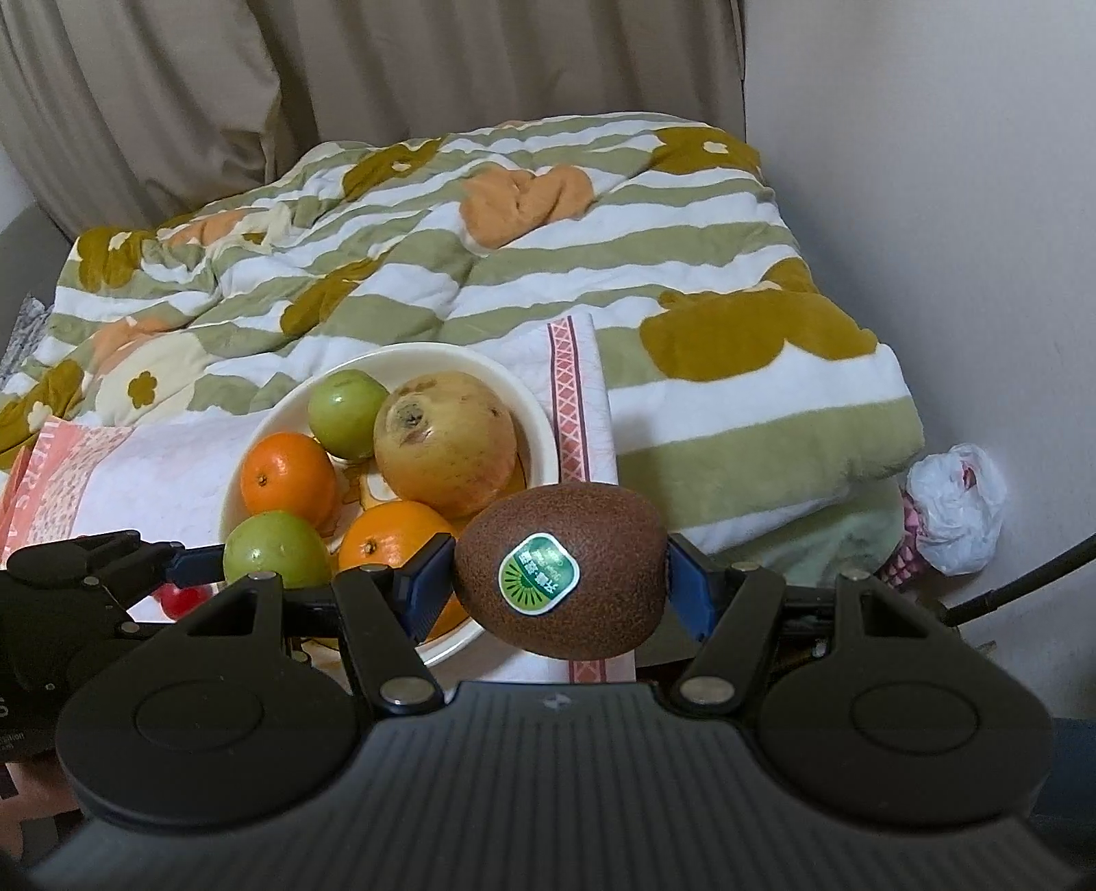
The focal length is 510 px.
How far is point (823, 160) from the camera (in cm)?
73.4
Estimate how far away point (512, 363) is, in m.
0.341
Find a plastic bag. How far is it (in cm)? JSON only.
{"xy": [957, 490], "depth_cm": 47.0}
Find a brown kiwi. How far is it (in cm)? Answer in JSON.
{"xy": [561, 570], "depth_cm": 11.1}
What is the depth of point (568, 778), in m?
0.043
